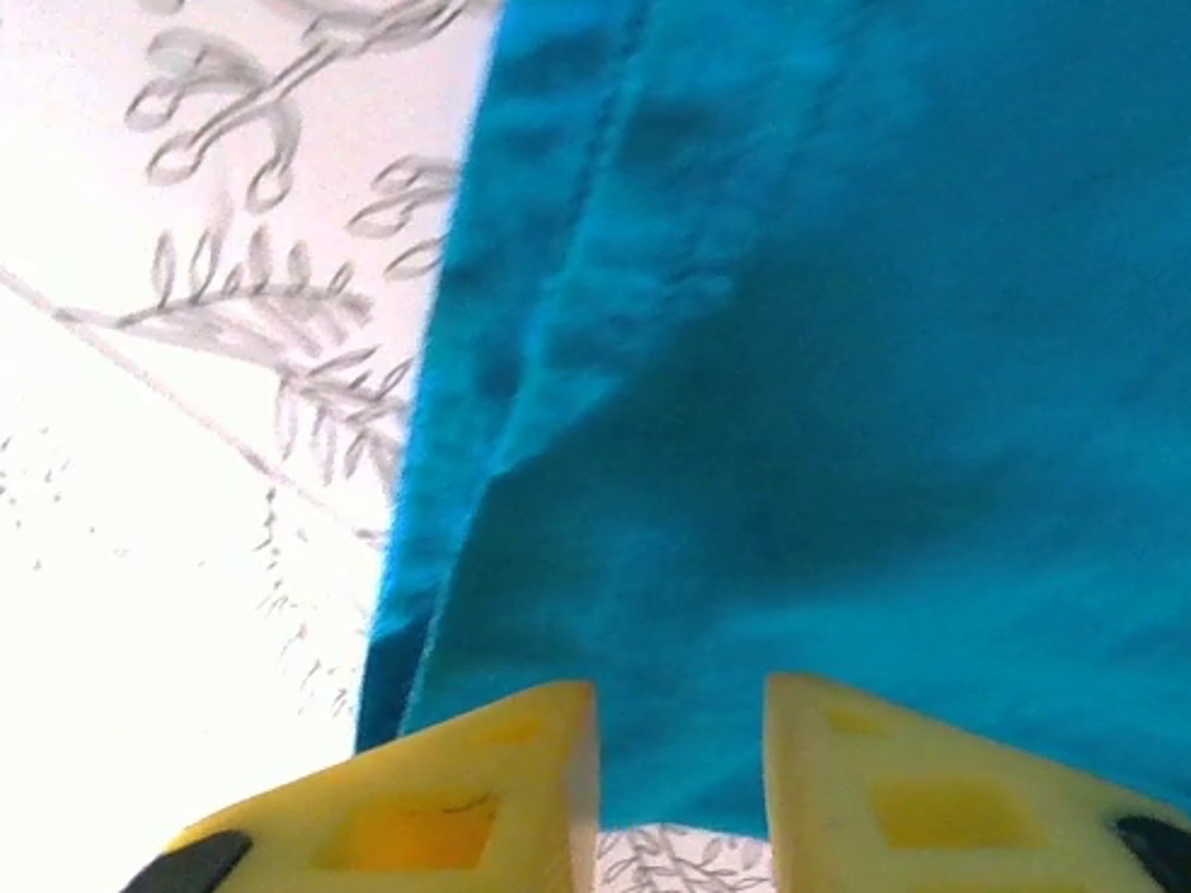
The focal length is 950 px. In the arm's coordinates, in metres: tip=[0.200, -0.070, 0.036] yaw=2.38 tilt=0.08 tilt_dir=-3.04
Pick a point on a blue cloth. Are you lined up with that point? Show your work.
Blue cloth: pixel (933, 327)
Spot straight below the gripper: (669, 590)
Error right in the picture ≈ 0.029 m
Error up in the picture ≈ 0.033 m
Picture right, in the arm's axes = (cos(yaw), sin(yaw)) = (cos(2.38), sin(2.38)) = (-0.724, 0.690)
Picture up, in the arm's axes = (-sin(yaw), cos(yaw)) = (-0.690, -0.724)
Move = error right × picture right + error up × picture up = 0.029 × (-0.724, 0.690) + 0.033 × (-0.690, -0.724) = (-0.044, -0.004) m
New position = tip + move = (0.200, -0.070) + (-0.044, -0.004) = (0.156, -0.074) m
Length of the move = √((-0.044)² + (-0.004)²) = 0.044 m
Lined up (within 0.02 m)? 0.044 ≥ 0.02, so no
